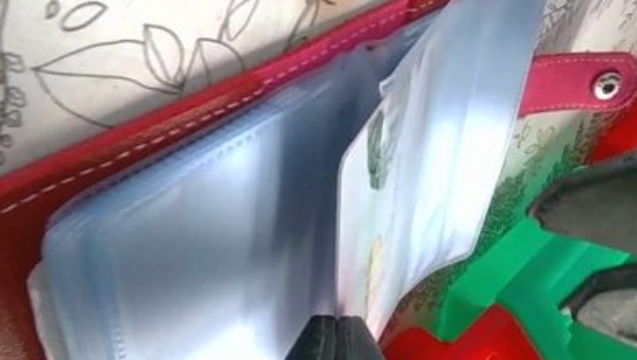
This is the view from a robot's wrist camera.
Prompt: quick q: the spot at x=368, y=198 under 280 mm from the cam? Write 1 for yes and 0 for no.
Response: 1

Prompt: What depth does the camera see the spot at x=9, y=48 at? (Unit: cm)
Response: 9.1 cm

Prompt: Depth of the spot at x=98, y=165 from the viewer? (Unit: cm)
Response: 10.8 cm

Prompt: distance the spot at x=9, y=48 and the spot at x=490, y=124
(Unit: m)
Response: 0.135 m

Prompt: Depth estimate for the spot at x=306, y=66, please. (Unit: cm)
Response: 13.5 cm

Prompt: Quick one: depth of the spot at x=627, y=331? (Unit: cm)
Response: 15.4 cm

